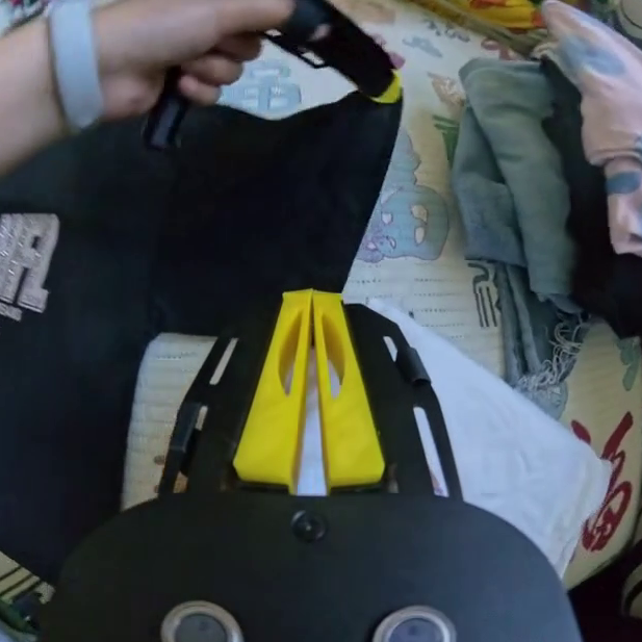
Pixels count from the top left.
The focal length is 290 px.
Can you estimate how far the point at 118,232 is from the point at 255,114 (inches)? 7.1in or so.
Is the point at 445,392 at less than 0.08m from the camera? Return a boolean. False
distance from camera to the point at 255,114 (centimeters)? Estimated at 24.9cm.
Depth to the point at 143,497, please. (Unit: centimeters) Looks like 18.3cm.
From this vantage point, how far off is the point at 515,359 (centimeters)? Maybe 22.3cm.
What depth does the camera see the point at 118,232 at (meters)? 0.214m, roughly.
